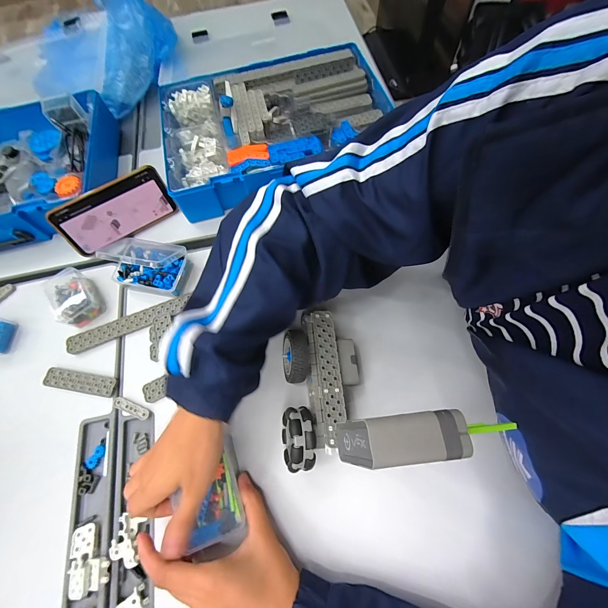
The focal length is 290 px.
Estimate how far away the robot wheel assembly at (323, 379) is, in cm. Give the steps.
Edge pixels: (314, 311), (312, 469)
True size ≈ 18.1 cm
Size in pixels = √((314 − 312)² + (469 − 311)²) = 158 px
Distance from the camera = focal length × true size ÷ size in pixels = 290 × 18.1 ÷ 158 = 33.2 cm
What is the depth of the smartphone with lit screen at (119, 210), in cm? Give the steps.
Edge pixels: (62, 236), (166, 187)
True size ≈ 17.4 cm
Size in pixels = √((166 − 62)² + (236 − 187)²) = 115 px
Distance from the camera = focal length × true size ÷ size in pixels = 290 × 17.4 ÷ 115 = 43.9 cm
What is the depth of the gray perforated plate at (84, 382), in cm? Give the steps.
Edge pixels: (45, 375), (116, 389)
True size ≈ 9.5 cm
Size in pixels = √((116 − 45)² + (389 − 375)²) = 72 px
Distance from the camera = focal length × true size ÷ size in pixels = 290 × 9.5 ÷ 72 = 38.3 cm
